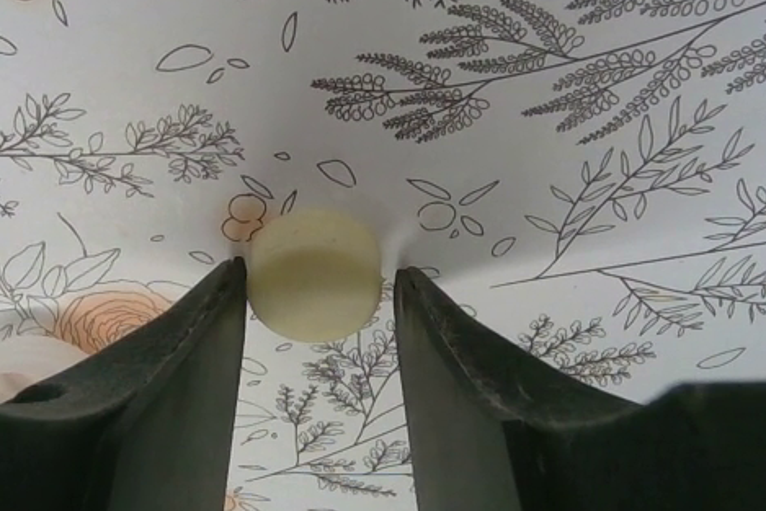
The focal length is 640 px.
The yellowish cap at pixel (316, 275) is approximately 2.9 cm in width.
